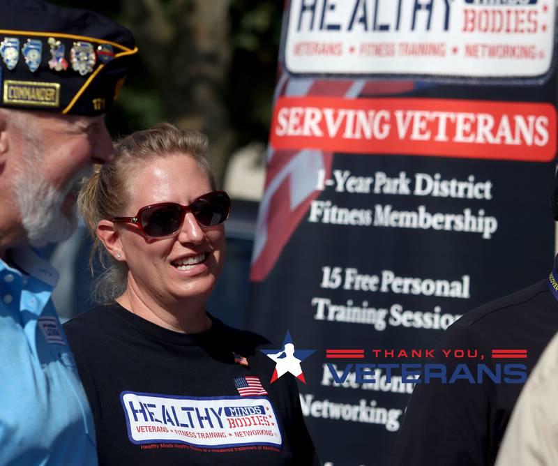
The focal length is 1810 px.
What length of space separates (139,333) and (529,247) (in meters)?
2.39

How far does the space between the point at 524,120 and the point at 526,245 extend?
0.52m

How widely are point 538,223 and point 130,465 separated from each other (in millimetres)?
2987

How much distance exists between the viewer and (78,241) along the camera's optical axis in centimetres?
1124

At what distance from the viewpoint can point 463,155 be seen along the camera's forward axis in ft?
24.8

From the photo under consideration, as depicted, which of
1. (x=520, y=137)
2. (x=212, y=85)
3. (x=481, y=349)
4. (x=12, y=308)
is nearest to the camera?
(x=12, y=308)

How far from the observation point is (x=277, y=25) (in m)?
23.3

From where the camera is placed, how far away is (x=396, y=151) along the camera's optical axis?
7738 millimetres

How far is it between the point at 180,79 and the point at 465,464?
47.3 ft

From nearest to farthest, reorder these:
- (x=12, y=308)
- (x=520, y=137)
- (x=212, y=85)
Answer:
(x=12, y=308), (x=520, y=137), (x=212, y=85)

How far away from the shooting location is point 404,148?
7.71m

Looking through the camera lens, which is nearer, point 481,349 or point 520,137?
point 481,349

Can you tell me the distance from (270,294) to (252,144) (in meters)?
18.5

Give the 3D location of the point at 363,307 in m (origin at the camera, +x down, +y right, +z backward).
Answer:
(0.32, 0.36, -7.76)

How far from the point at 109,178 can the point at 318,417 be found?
2341 millimetres

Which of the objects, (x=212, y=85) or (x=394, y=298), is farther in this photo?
(x=212, y=85)

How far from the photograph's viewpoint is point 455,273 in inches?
295

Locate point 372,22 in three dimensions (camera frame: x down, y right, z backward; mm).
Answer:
(-899, 401, -7758)

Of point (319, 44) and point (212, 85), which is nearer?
point (319, 44)

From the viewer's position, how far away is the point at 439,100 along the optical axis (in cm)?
759

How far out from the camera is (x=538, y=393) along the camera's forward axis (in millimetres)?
2900

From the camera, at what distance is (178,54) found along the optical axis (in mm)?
18781

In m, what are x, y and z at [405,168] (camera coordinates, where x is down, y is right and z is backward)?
(-0.27, 0.54, -7.71)
